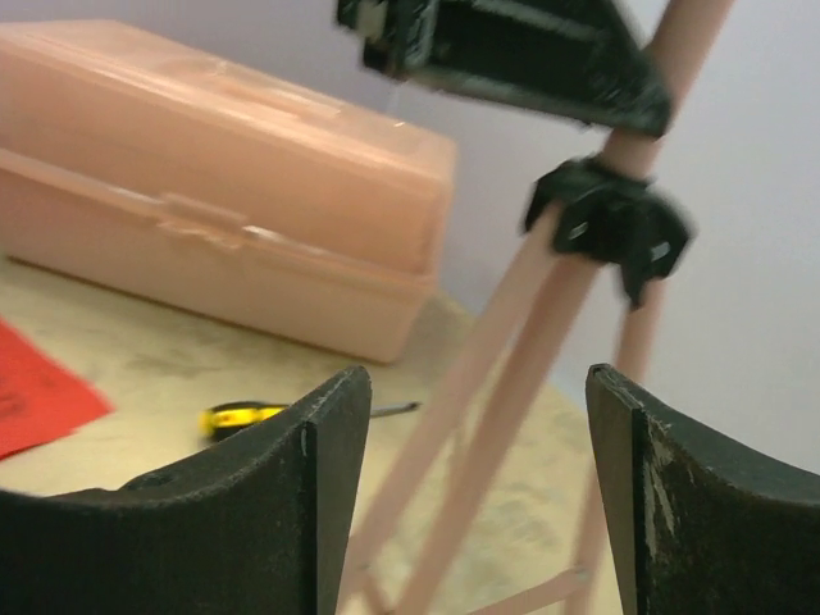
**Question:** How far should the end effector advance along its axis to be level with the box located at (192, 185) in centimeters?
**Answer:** 31.1 centimeters

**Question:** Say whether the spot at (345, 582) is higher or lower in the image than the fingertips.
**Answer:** lower

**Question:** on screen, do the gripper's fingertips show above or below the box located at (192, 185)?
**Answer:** below

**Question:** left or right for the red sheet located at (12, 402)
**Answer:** left

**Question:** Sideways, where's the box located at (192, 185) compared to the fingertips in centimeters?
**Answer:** 25.4 centimeters to the left

